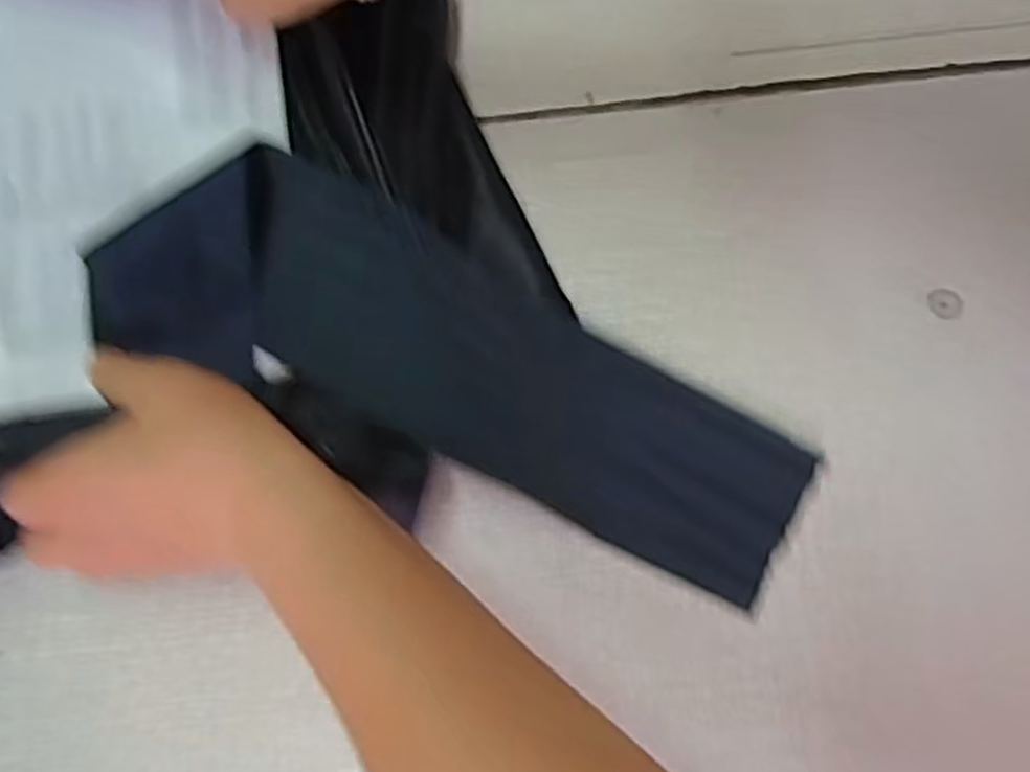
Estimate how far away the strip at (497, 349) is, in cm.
34.0
